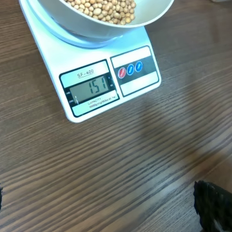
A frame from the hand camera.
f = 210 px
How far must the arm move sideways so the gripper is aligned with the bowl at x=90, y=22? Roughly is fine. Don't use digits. Left by one centimetre
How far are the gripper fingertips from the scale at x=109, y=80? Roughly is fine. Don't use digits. Nineteen centimetres
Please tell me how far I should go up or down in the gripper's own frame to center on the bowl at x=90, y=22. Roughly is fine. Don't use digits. Up by seven centimetres
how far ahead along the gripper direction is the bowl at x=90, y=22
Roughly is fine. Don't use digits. Thirteen centimetres
